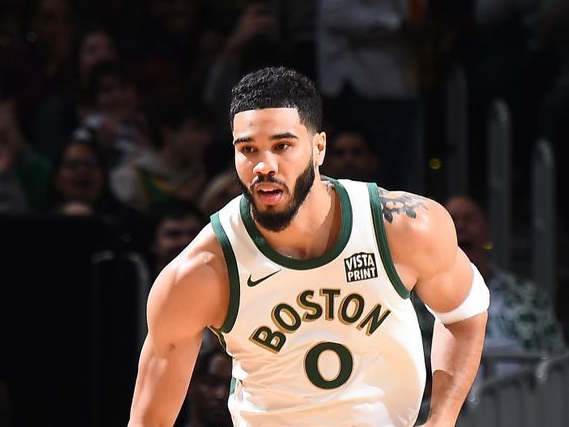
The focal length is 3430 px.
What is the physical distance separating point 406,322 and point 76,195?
9767mm

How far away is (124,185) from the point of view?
1907cm

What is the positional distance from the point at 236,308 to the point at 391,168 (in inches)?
425

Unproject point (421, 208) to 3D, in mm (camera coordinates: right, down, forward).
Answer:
(360, -13, 9014)

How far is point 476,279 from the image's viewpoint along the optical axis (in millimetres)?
9489

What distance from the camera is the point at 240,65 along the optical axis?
20086 mm

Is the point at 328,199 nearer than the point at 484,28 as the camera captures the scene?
Yes

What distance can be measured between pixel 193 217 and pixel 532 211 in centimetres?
353

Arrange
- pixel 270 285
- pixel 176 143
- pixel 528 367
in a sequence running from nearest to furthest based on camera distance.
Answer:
pixel 270 285, pixel 528 367, pixel 176 143

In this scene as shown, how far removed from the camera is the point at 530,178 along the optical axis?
21.6 metres

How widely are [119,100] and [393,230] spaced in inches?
461

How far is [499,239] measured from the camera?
19525 millimetres

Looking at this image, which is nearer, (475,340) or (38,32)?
(475,340)

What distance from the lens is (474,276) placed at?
9.47 meters

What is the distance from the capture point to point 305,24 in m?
21.4

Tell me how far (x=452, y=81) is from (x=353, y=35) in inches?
45.3

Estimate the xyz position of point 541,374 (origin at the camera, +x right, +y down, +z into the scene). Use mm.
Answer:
(1203, 754, 16068)

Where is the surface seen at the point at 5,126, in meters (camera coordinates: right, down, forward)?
(-1.58, -0.49, 19.48)

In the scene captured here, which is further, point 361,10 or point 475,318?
point 361,10

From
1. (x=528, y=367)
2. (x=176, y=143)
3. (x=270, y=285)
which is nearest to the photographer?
(x=270, y=285)

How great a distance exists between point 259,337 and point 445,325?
2.58 feet

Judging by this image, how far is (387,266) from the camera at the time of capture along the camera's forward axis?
890 cm

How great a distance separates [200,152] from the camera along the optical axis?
1933cm
